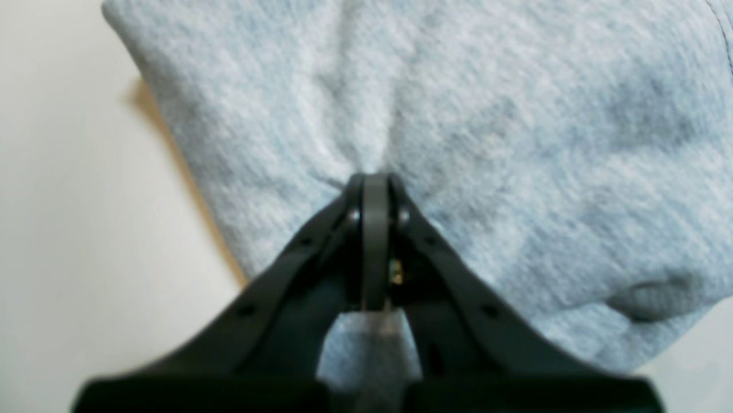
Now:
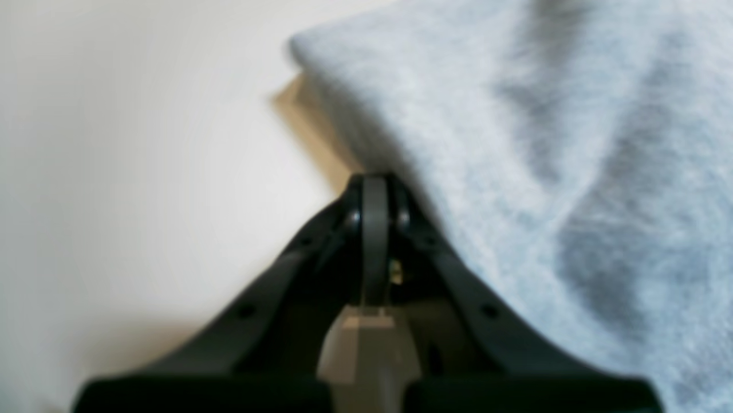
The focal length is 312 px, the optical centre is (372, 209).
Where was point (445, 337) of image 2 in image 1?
on the gripper
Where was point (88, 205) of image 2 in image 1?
out of view
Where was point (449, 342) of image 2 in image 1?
on the gripper
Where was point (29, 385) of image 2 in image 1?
out of view
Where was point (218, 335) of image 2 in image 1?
on the gripper
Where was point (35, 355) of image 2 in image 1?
out of view
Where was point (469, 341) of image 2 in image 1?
on the gripper
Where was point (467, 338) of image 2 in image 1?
on the gripper
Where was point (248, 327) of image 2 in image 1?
on the gripper
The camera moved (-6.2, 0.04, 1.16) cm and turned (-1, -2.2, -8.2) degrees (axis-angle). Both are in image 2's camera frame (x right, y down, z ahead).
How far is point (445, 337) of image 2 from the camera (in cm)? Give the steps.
Same point in image 1: it moves with the camera, so can't triangulate
Depth by eye ≈ 7.2 cm
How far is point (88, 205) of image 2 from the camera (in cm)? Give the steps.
Same point in image 1: out of view, so can't triangulate
Depth by eye ≈ 15.0 cm
